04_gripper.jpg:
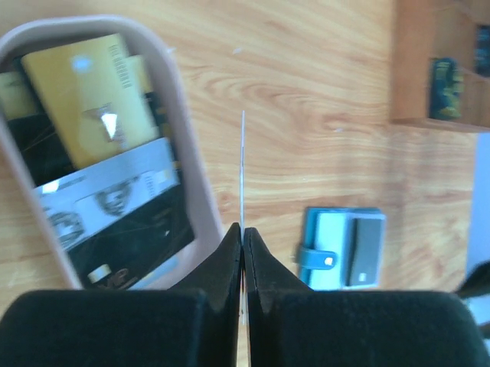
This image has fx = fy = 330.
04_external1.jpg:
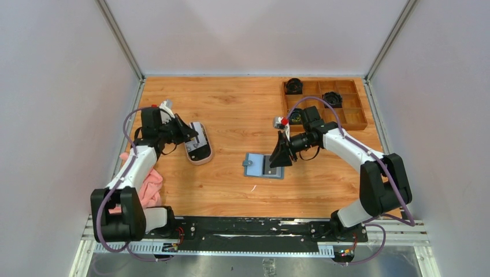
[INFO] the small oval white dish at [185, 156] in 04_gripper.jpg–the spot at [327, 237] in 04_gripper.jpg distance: 0.201 meters
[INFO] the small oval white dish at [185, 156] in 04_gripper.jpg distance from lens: 0.258 meters
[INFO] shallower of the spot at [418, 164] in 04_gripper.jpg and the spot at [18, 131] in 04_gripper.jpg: the spot at [18, 131] in 04_gripper.jpg
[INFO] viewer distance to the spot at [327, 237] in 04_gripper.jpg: 0.376 meters
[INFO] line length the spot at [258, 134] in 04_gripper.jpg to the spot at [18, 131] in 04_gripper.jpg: 0.193 meters
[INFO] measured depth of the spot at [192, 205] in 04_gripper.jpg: 0.261 meters
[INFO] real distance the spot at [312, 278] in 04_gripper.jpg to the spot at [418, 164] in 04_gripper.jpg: 0.305 meters
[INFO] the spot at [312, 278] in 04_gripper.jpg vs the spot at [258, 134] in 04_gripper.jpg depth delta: 0.056 meters
